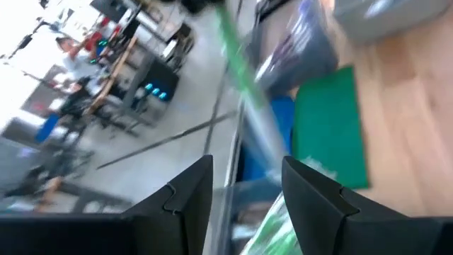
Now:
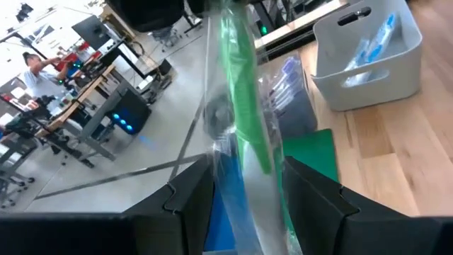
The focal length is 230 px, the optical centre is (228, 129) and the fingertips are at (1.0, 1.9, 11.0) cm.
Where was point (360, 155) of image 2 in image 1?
[382, 85]
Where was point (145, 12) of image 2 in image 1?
out of view
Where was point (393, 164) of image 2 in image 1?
[416, 89]
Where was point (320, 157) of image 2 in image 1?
[340, 94]
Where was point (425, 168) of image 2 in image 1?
[449, 88]
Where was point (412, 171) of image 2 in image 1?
[435, 92]
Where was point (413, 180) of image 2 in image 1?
[435, 101]
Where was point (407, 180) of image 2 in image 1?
[429, 102]
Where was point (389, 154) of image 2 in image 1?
[412, 80]
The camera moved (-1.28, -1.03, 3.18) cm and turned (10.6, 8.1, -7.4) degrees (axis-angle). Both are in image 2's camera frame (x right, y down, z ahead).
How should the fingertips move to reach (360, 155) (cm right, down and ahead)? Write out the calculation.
Same point in image 1: (382, 85)
Lens distortion: small
With the camera's turn undone = (382, 85) rotated by (-10.6, -8.1, 7.4) degrees = (339, 146)
Shift in x = 339 - 360 = -21 px
Pixels from centre = 339 - 228 = 111 px
Depth = (focal length * move right - pixels from centre * move ahead) / shift = (230 * (-1.28) - 111 * 3.18) / (-21) = (-294.4 - 352.98) / (-21) = -647.38 / (-21) = 30.8 cm
Right of the camera ~ 17.9 cm
Down from the camera ~ 3.5 cm
From the fingertips = (right, down, depth) - fingertips = (17.9, 3.5, 30.8) - (1.0, 1.9, 11.0) = (16.9, 1.6, 19.8) cm
Between the fingers? no
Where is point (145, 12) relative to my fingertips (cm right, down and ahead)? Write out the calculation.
Same point in image 1: out of view, so can't triangulate
Depth ~ 14.8 cm
Right of the camera = (x - centre x) * depth / focal length = (145 - 228) * 14.8 / 230 = -5.3 cm
Down from the camera = (y - centre y) * depth / focal length = (12 - 129) * 14.8 / 230 = -7.5 cm
From the fingertips = (right, down, depth) - fingertips = (-5.3, -7.5, 14.8) - (1.0, 1.9, 11.0) = (-6.3, -9.4, 3.8) cm
Between the fingers? no
